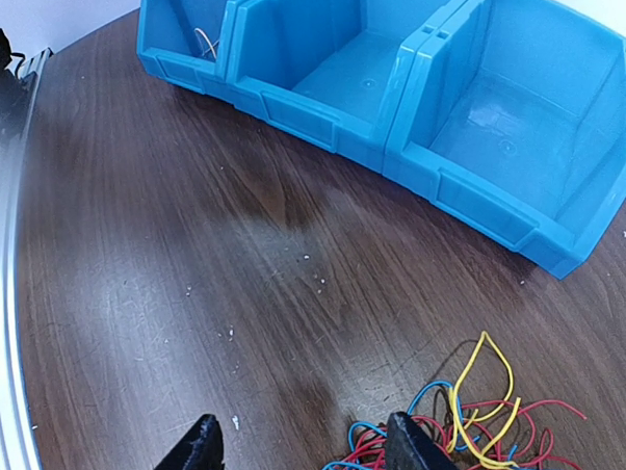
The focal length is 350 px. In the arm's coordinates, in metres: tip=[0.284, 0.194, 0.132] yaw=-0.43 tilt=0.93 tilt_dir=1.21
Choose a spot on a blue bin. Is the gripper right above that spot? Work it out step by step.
Blue bin: at (509, 132)
Spot straight below the gripper: (323, 429)
Gap right in the image ≈ 0.189 m
Gap up in the image ≈ 0.231 m
Image right, in the arm's axes = (cos(yaw), sin(yaw)) = (cos(-0.43), sin(-0.43)) = (0.909, -0.417)
Image up, in the arm's axes = (-sin(yaw), cos(yaw)) = (0.417, 0.909)
Move = gap right × image right + gap up × image up = 0.189 × (0.909, -0.417) + 0.231 × (0.417, 0.909) = (0.268, 0.131) m
New position = tip + move = (0.284, 0.194) + (0.268, 0.131) = (0.552, 0.325) m
Distance to move = √(0.268² + 0.131²) = 0.298 m
Lined up (within 0.02 m)? 0.298 ≥ 0.02, so no
